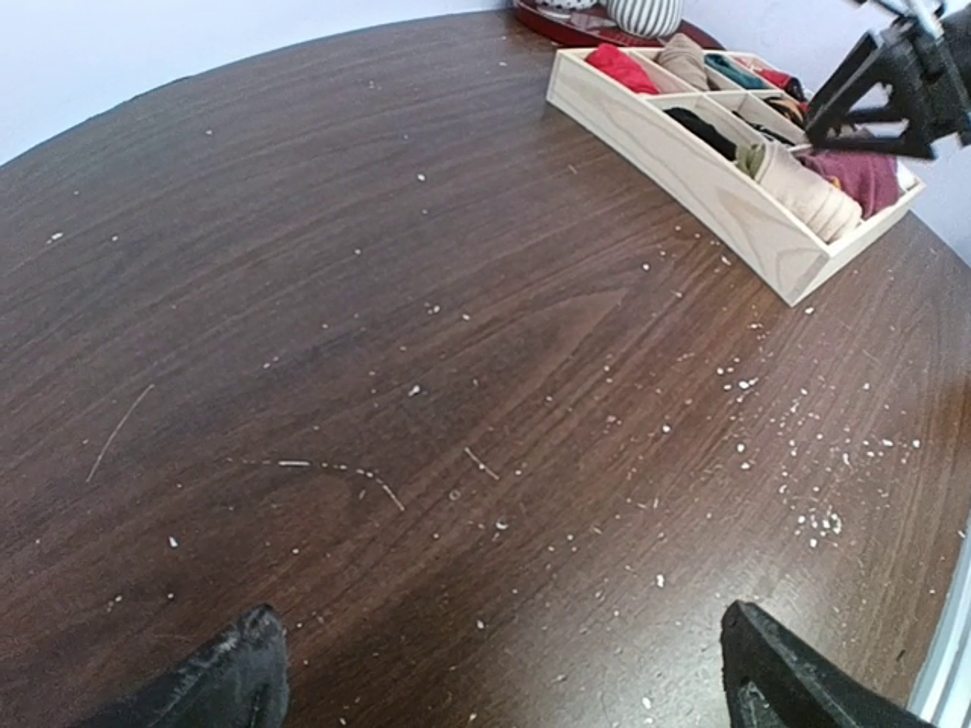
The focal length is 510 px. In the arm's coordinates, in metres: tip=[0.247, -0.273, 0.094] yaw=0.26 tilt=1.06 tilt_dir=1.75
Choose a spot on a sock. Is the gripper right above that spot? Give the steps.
Sock: pixel (604, 59)
Going straight down, the gripper lands at: (468, 664)
Gap right in the image ≈ 0.087 m
Gap up in the image ≈ 0.422 m
Image right, in the arm's axes = (cos(yaw), sin(yaw)) = (cos(0.26), sin(0.26)) = (0.966, 0.257)
Image up, in the arm's axes = (-sin(yaw), cos(yaw)) = (-0.257, 0.966)
Move = gap right × image right + gap up × image up = 0.087 × (0.966, 0.257) + 0.422 × (-0.257, 0.966) = (-0.024, 0.430) m
Goal = tip + move = (0.247, -0.273) + (-0.024, 0.430) = (0.223, 0.157) m
Length of the move = √((-0.024)² + 0.430²) = 0.431 m
Lined up (within 0.02 m)? 0.431 ≥ 0.02, so no
